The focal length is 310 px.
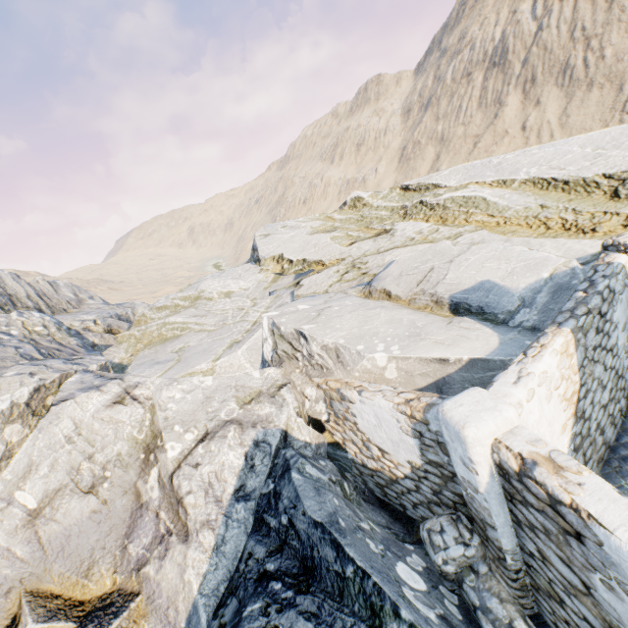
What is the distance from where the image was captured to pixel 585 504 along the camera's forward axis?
2648 mm

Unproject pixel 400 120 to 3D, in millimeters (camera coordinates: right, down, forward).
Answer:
(19377, -43242, 70062)

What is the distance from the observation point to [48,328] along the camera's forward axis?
1274cm

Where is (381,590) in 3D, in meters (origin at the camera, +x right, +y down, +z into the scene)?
(0.76, 3.13, 3.56)

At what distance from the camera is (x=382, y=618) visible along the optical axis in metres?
3.44

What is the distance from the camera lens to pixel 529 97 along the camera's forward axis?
3953cm

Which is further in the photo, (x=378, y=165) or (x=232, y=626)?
(x=378, y=165)

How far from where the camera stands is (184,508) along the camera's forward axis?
16.5 ft

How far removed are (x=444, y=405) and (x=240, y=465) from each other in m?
3.66

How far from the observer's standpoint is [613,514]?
98.9 inches

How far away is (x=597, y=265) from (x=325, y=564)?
738 centimetres

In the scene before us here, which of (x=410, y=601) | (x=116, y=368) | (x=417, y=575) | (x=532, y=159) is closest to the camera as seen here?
(x=410, y=601)

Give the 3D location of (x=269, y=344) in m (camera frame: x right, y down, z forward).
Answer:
(-1.08, 0.75, 7.57)

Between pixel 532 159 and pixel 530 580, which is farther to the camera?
pixel 532 159

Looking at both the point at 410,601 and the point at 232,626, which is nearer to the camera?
the point at 410,601

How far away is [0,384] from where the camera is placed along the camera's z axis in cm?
704

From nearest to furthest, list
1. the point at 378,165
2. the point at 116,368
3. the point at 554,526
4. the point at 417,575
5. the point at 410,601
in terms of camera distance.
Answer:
the point at 554,526 → the point at 410,601 → the point at 417,575 → the point at 116,368 → the point at 378,165

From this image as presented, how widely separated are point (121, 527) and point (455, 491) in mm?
5676

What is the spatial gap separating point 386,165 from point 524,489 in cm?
6744

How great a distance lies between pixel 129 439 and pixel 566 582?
270 inches

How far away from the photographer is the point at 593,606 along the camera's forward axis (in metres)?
3.03

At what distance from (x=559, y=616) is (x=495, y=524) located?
1249 mm

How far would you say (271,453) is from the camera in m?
5.67
